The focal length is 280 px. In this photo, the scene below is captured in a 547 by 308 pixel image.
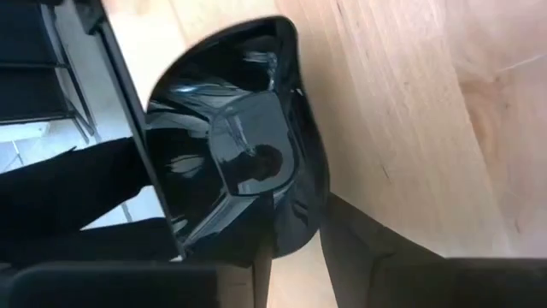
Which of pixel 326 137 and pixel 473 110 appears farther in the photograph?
pixel 326 137

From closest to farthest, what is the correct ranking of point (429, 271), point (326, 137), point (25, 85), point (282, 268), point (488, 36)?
point (429, 271) < point (488, 36) < point (326, 137) < point (282, 268) < point (25, 85)

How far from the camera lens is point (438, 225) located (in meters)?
0.092

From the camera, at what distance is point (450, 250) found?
0.300ft

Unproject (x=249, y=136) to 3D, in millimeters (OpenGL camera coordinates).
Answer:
(-8, 7, -103)

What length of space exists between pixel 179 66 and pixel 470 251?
11.6 centimetres

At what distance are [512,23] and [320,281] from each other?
0.369 ft

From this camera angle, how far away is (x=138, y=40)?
5.89 inches

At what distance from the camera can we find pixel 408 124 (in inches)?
3.50

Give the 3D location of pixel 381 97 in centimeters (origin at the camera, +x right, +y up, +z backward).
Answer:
(3.6, 1.9, -9.1)

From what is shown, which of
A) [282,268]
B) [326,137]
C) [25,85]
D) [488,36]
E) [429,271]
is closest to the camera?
[429,271]

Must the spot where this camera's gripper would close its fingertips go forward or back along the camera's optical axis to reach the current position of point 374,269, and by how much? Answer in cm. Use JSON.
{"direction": "back", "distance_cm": 4.8}

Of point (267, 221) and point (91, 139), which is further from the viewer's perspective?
point (91, 139)

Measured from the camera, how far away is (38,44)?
1.684 metres

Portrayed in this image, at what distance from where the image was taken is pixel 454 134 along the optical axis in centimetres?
8.3

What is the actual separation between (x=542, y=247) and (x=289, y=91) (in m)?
0.086

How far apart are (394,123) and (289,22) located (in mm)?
47

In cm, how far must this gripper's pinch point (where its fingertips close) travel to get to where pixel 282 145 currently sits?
2.5

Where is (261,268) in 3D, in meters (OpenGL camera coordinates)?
(-0.002, -0.028, -0.068)

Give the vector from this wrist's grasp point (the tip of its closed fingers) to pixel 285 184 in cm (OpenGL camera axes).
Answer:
(-0.6, 0.8, 1.1)

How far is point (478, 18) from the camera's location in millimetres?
73

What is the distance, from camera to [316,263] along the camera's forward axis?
12.3cm

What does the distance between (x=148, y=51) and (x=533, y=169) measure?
167 mm

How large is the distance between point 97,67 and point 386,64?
186.2 centimetres

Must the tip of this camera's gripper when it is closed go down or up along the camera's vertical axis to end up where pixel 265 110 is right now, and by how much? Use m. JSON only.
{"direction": "up", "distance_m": 0.034}

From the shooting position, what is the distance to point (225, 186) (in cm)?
11.3

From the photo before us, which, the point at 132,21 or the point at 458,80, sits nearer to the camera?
the point at 458,80
